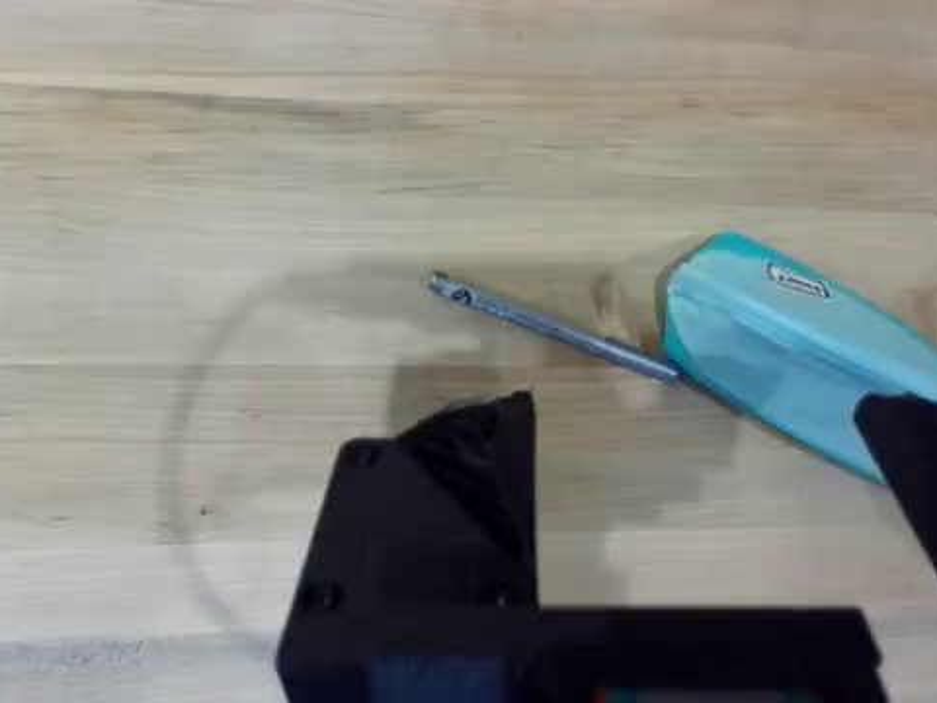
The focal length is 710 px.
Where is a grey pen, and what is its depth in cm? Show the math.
Pixel: (449, 289)
Edge pixels: (431, 280), (680, 377)
Apparent size = √((680 - 431)² + (377 - 280)²) = 267 px
Physical size ≈ 14.3 cm
Depth = focal length · physical size / apparent size = 710 · 14.3 / 267 = 38.0 cm
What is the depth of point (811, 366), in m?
0.334
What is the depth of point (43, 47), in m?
0.349
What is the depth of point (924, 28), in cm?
41.4
